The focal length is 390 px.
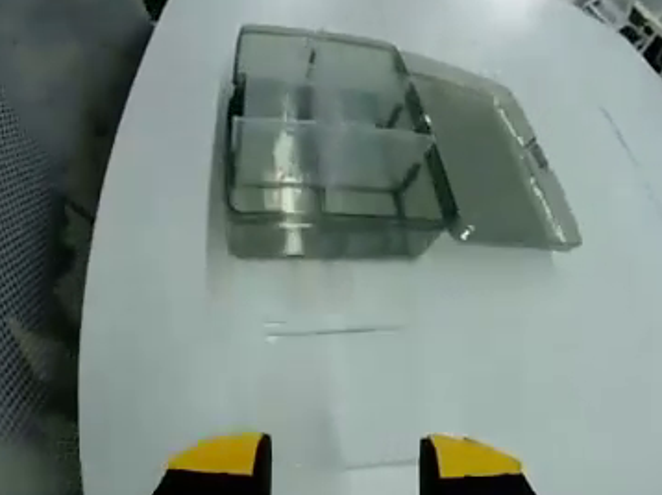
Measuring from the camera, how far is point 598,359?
0.750 ft

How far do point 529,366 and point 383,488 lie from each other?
119mm

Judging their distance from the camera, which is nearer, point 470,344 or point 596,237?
point 470,344

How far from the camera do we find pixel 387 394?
0.617 ft

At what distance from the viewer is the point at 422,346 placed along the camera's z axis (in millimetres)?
206

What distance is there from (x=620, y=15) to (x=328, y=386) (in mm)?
3704

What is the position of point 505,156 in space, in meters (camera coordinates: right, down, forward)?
(0.128, -0.069, 0.262)

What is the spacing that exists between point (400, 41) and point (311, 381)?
0.339m

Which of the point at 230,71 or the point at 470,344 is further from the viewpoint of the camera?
the point at 230,71

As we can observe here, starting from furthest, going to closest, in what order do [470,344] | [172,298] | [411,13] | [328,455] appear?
[411,13], [470,344], [172,298], [328,455]

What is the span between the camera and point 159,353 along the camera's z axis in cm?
17.2

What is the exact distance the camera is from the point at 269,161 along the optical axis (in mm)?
215

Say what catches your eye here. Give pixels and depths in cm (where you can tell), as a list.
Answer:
- box (330, 165): 22.5 cm
- faint thin clear strip (330, 331)

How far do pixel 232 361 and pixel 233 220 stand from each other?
0.068 metres

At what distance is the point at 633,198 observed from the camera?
34.5cm

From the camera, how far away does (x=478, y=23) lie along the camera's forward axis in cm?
44.9

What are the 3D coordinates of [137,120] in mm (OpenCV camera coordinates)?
(-134, -88, 237)

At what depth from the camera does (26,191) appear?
0.575ft
